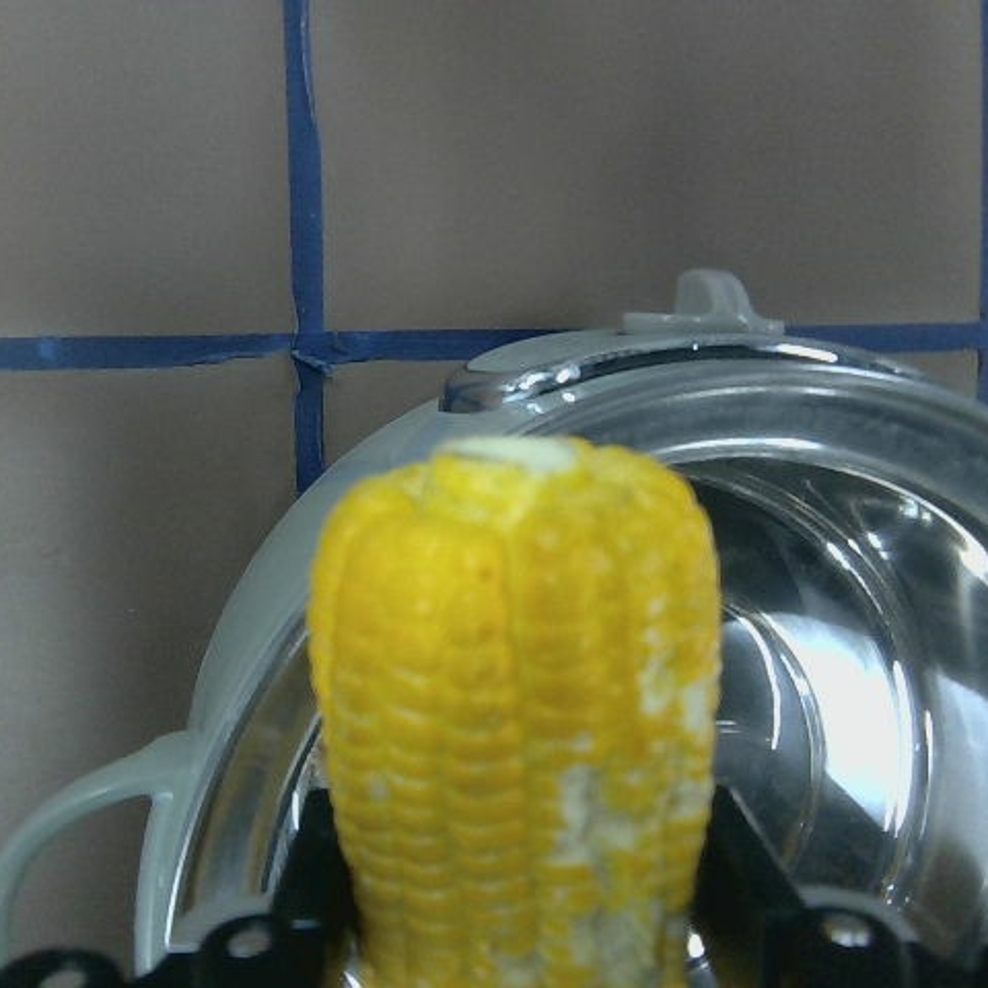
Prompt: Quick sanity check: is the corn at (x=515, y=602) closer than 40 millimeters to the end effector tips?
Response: no

